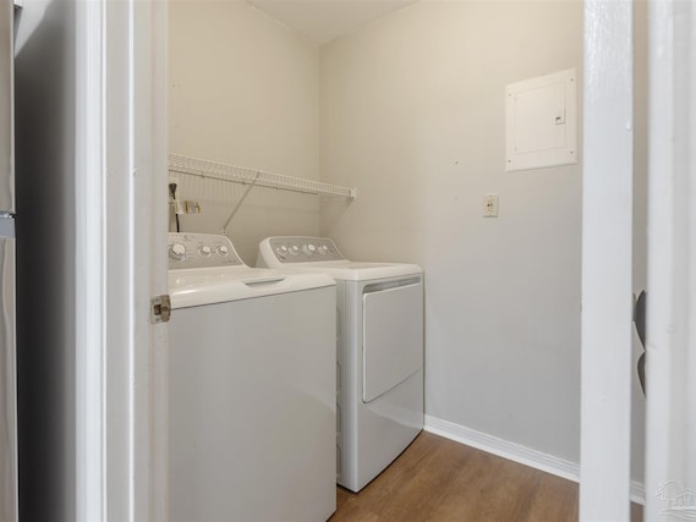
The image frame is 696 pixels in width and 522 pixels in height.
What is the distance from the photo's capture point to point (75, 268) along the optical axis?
78 cm

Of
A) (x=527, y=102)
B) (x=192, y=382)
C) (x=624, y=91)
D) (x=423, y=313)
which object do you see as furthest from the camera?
(x=423, y=313)

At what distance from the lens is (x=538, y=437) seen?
184cm

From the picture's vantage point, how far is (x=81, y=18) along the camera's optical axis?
2.42 feet

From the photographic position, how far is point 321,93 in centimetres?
264

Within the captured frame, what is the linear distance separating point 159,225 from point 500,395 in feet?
6.02

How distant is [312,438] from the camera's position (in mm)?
1331

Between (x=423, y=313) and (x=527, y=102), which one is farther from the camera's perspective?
(x=423, y=313)

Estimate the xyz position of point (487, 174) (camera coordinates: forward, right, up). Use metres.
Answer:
(1.95, 0.72, 0.45)

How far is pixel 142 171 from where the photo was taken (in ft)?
2.44

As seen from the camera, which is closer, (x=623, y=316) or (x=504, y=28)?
(x=623, y=316)

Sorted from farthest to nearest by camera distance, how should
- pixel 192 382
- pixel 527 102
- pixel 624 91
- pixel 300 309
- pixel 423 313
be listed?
pixel 423 313, pixel 527 102, pixel 300 309, pixel 192 382, pixel 624 91

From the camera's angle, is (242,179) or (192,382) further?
(242,179)

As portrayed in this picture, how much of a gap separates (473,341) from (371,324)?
0.69 metres

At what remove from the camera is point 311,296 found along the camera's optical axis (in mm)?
1326

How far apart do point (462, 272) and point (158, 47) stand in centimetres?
171

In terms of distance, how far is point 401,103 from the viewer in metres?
2.24

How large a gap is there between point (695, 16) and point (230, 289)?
997 millimetres

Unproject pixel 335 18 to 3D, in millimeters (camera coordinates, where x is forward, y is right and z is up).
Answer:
(2323, -81, 1519)

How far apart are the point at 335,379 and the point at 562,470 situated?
1.20 m

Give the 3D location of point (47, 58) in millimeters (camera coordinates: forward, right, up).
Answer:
(874, -736, 496)

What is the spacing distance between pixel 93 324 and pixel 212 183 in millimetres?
1414

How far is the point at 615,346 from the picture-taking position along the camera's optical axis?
12.9 inches
